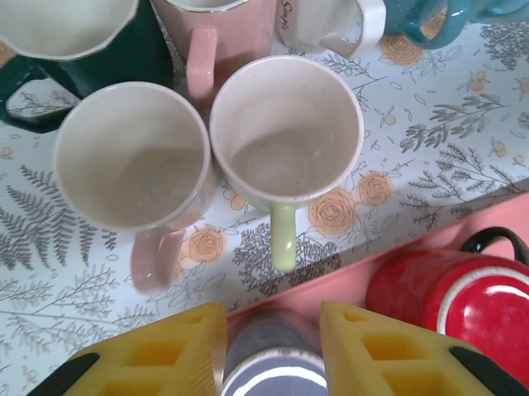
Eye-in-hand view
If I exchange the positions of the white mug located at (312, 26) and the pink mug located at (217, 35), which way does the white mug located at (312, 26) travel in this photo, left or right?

left

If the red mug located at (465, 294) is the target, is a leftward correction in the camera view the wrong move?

yes

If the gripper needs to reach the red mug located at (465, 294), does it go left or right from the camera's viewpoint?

right

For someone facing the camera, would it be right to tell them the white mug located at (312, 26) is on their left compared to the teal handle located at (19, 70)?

yes

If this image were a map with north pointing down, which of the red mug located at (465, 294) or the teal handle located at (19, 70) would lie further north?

the red mug

